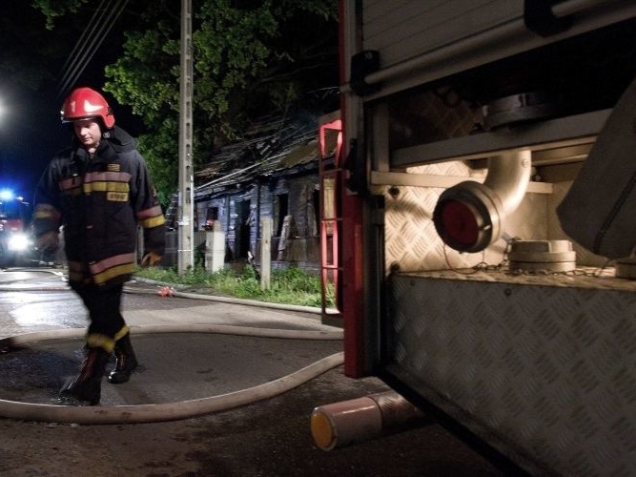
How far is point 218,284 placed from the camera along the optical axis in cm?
1251

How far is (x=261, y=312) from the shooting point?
28.4 feet

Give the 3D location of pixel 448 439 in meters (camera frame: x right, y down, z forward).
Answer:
(0.77, 1.18, 3.25)

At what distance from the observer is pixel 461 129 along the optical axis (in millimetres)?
3183

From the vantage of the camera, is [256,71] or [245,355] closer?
[245,355]

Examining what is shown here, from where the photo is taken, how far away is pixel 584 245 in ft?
5.76

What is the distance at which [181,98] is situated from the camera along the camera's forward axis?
13764mm

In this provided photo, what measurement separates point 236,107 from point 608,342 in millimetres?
20256

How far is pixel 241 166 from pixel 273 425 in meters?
16.3

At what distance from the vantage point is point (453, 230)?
2.46m

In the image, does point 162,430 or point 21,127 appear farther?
point 21,127

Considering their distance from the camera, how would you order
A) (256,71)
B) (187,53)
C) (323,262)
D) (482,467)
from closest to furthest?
(482,467) → (323,262) → (187,53) → (256,71)

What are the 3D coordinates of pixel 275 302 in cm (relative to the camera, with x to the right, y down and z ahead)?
(-75, 112, 953)

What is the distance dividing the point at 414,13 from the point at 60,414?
284 cm

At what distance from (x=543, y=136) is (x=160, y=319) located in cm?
669

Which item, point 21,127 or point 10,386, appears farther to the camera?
point 21,127

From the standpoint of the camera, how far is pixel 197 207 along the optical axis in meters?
23.2

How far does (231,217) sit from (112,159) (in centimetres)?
1644

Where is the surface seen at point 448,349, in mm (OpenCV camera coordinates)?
(553, 471, 2333)

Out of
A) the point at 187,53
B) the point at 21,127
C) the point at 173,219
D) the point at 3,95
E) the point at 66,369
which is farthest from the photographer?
the point at 21,127

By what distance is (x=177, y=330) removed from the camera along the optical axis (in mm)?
6010

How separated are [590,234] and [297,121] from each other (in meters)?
17.8

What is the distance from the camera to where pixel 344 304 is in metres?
2.72
